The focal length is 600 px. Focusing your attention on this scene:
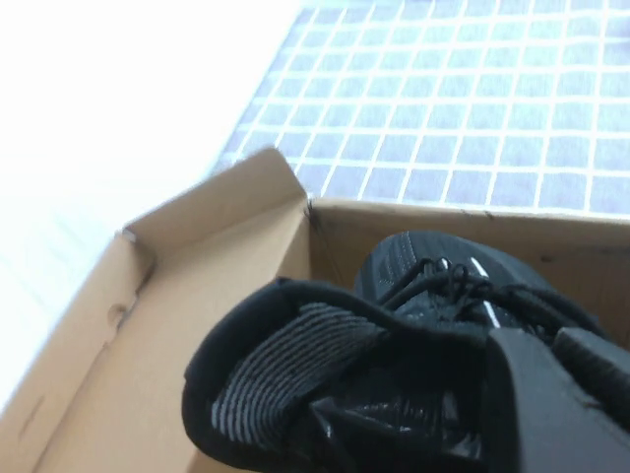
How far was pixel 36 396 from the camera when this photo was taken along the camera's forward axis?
444mm

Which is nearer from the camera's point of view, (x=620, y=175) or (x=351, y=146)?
(x=620, y=175)

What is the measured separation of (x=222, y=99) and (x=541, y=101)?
1.106ft

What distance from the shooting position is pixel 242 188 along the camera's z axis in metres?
0.419

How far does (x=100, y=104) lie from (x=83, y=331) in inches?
7.44

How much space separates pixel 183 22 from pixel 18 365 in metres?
0.356

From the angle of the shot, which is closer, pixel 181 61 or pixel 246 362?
pixel 246 362

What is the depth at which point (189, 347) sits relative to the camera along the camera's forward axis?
371 mm

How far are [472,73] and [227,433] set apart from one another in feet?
1.935

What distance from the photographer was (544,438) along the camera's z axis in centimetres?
7.0

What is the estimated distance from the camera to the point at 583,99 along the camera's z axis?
1.884 ft

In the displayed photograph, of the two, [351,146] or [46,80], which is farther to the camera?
[351,146]

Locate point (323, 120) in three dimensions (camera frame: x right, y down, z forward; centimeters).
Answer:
(1.3, -14.4, 66.3)

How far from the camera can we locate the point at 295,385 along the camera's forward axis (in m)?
0.130

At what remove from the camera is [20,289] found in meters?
0.450

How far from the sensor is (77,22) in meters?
0.472

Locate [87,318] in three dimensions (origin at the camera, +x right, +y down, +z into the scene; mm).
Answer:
(-177, 54, 475)
